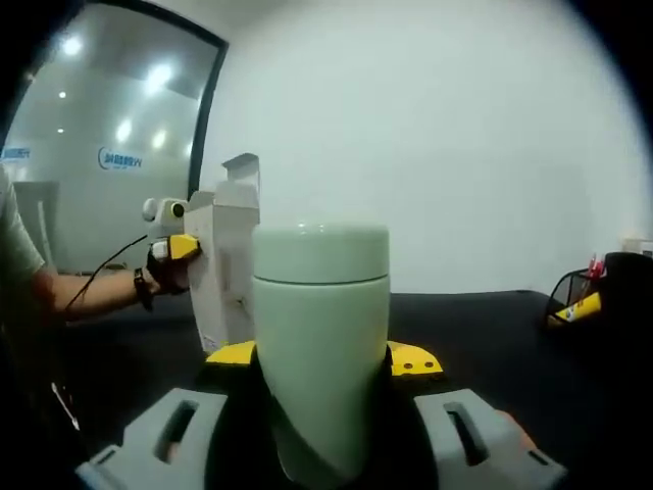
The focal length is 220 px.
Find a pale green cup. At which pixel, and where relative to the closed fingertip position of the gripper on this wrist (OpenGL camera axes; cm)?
(321,327), offset (-1.2, 2.8, 6.1)

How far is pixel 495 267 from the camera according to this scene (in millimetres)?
452

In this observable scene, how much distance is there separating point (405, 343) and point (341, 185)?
490 mm

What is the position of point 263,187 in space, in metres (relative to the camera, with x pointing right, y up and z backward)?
(-0.229, 0.214, -0.764)

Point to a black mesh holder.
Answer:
(586,291)

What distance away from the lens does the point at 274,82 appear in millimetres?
732

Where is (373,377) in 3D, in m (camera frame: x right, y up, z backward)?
(0.021, -0.056, -0.077)

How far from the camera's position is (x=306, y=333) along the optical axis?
0.067 meters

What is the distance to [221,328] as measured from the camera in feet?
0.639

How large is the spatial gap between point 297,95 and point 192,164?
0.651 m

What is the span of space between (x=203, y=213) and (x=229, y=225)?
0.097 feet

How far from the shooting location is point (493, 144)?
428 mm

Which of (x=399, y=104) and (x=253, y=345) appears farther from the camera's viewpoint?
(x=399, y=104)

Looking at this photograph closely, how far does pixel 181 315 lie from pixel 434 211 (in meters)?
0.670

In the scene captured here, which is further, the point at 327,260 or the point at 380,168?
the point at 380,168

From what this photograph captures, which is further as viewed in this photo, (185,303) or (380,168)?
(380,168)

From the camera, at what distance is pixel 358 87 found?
589 mm

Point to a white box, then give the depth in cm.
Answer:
(227, 267), 19.4 cm

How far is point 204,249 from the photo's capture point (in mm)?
190

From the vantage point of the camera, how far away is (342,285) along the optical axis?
0.216ft

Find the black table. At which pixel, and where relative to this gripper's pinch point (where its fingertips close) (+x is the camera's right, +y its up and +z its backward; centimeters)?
[490, 327], offset (27.5, -8.8, -14.3)
